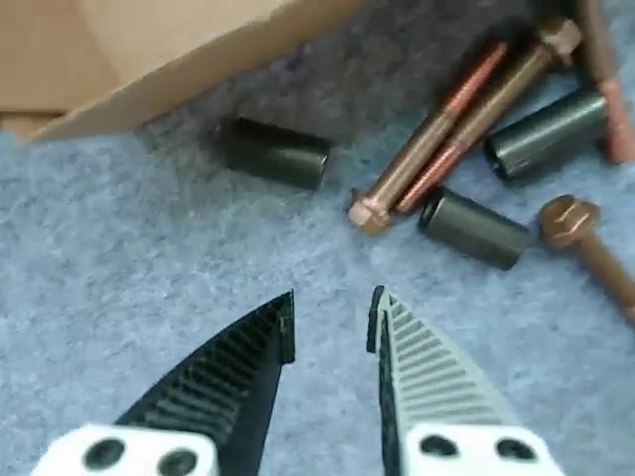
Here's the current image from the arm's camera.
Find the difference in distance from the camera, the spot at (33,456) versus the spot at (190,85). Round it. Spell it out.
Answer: Seven centimetres.
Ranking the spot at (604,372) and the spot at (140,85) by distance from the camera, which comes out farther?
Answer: The spot at (604,372).
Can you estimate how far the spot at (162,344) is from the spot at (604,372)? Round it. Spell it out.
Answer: Eighteen centimetres.
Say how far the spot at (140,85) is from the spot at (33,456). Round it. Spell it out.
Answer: Nineteen centimetres.
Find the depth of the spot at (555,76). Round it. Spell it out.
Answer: Fifteen centimetres.
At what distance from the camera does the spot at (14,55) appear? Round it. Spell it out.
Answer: Eleven centimetres.
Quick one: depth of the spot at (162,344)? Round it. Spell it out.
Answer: Eighteen centimetres.
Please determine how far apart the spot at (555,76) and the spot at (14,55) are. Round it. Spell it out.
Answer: Sixteen centimetres.
